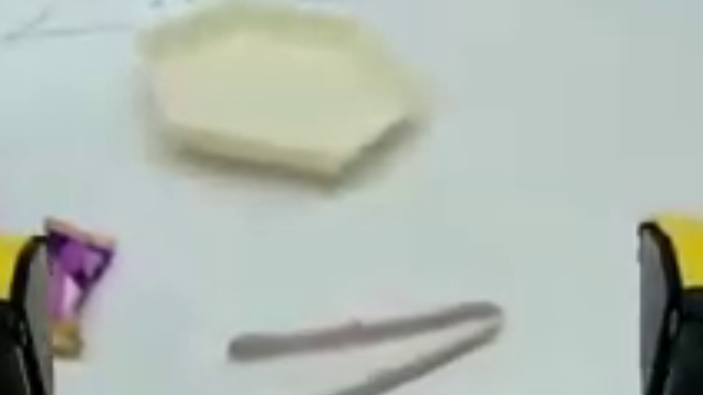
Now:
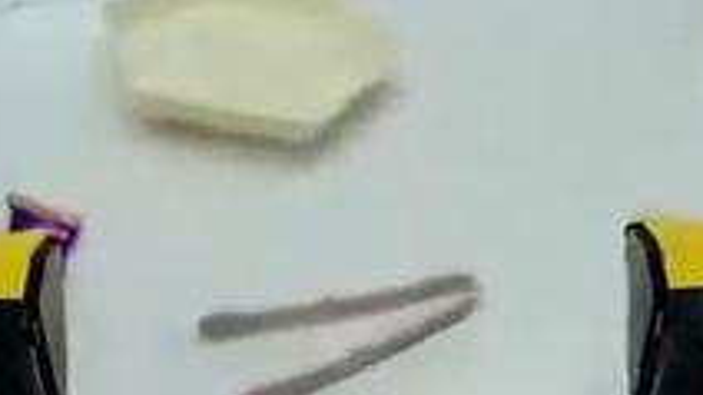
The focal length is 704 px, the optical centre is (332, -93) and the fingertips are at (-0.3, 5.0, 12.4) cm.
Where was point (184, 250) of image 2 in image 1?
[215, 276]
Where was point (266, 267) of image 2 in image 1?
[295, 293]
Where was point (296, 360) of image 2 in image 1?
[322, 381]
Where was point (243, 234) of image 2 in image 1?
[273, 260]
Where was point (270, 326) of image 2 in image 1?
[298, 349]
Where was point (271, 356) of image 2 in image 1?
[298, 378]
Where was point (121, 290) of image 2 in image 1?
[153, 313]
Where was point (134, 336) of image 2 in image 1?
[164, 357]
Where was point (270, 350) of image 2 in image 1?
[297, 371]
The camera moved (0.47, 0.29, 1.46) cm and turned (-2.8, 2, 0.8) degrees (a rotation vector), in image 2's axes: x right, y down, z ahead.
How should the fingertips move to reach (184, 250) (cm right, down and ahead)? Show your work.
Match in image 1: (215, 276)
Lens distortion: too large to triangulate
Depth ≈ 33.4 cm
Right of the camera ≈ -7.8 cm
Down from the camera ≈ 18.0 cm
Offset = (right, down, depth) − fingertips = (-7.8, 18.0, 33.4) − (-0.3, 5.0, 12.4) = (-7.5, 13.0, 21.0) cm
If I closed now, would that point be between the fingertips? no
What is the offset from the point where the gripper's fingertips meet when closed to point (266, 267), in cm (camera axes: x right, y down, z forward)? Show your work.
Match in image 1: (295, 293)
Lens distortion: too large to triangulate
Depth ≈ 33.2 cm
Right of the camera ≈ -3.4 cm
Down from the camera ≈ 18.7 cm
Offset = (right, down, depth) − fingertips = (-3.4, 18.7, 33.2) − (-0.3, 5.0, 12.4) = (-3.1, 13.7, 20.8) cm
If I closed now, would that point be between the fingertips? no
